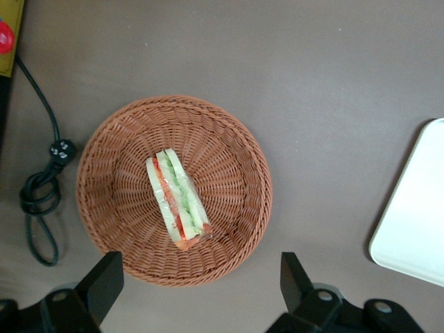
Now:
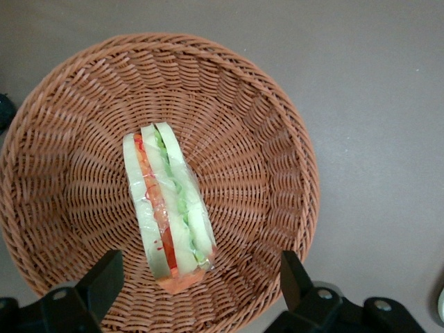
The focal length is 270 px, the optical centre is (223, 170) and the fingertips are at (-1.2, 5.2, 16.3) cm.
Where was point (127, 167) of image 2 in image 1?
[151, 181]
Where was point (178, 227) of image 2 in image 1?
[184, 215]
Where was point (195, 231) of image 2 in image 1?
[193, 216]
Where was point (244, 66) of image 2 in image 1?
[216, 110]
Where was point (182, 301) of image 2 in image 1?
[195, 258]
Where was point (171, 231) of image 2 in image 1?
[180, 217]
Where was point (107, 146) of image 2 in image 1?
[136, 166]
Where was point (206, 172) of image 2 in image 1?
[200, 176]
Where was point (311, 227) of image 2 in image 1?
[268, 206]
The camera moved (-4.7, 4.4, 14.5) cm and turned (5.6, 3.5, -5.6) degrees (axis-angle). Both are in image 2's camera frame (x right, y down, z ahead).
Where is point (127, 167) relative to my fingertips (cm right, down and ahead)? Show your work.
Match in image 1: (151, 181)
Lens distortion: small
Corrected for the turn = (151, 181) rotated by (-5.6, -3.5, 5.6) degrees = (130, 200)
Parallax in y = 200 - 167 = 33 px
Pixels from centre = 200 - 170 = 30 px
Depth = (focal length · move down - pixels from centre · move ahead) / parallax = (270 · 4.4 - 30 · 14.5) / 33 = (1188 - 435) / 33 = 753 / 33 = 22.8 cm
Right of the camera = (x - centre x) · depth / focal length = (127 - 223) · 22.8 / 270 = -8.1 cm
Down from the camera = (y - centre y) · depth / focal length = (167 - 170) · 22.8 / 270 = -0.3 cm
Offset = (right, down, depth) - fingertips = (-8.1, -0.3, 22.8) - (-1.2, 5.2, 16.3) = (-6.9, -5.5, 6.5) cm
Between the fingers? no
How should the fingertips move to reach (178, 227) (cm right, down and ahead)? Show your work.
Match in image 1: (184, 215)
Lens distortion: small
Corrected for the turn = (184, 215) rotated by (-5.6, -3.5, 5.6) degrees = (160, 238)
Parallax in x = 160 - 178 = -18 px
Pixels from centre = 160 - 223 = -63 px
Depth = (focal length · move right - pixels from centre · move ahead) / parallax = (270 · (-4.7) - (-63) · 14.5) / (-18) = (-1269 - (-913.5)) / (-18) = -355.5 / (-18) = 19.8 cm
Right of the camera = (x - centre x) · depth / focal length = (178 - 223) · 19.8 / 270 = -3.3 cm
Down from the camera = (y - centre y) · depth / focal length = (227 - 170) · 19.8 / 270 = 4.2 cm
Offset = (right, down, depth) - fingertips = (-3.3, 4.2, 19.8) - (-1.2, 5.2, 16.3) = (-2.1, -1.0, 3.5) cm
Between the fingers? no
